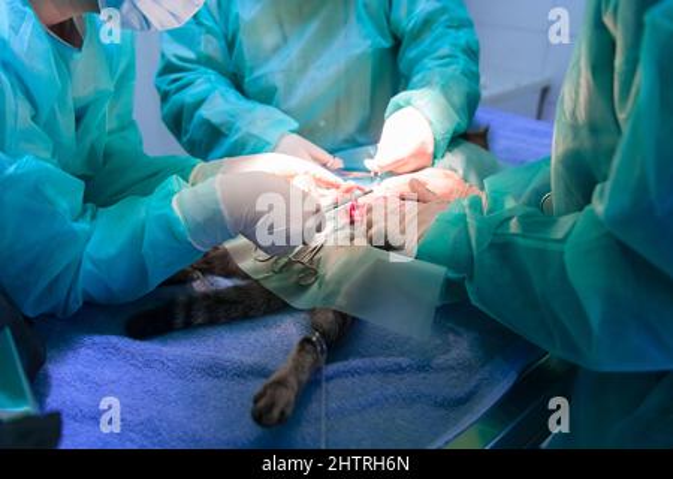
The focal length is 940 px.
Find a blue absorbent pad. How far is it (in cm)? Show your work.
Position in the image: (247, 358)
Endpoints: (36, 385), (539, 354)
Size in the image = sqrt((539 - 36)**2 + (385 - 354)**2) = 504 px
True size ~ 52.0 cm
Depth = focal length * true size / size in the image = 940 * 52.0 / 504 = 97.0 cm
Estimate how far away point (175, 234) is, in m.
1.01
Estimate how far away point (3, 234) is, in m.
0.96
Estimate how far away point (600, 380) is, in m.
0.95
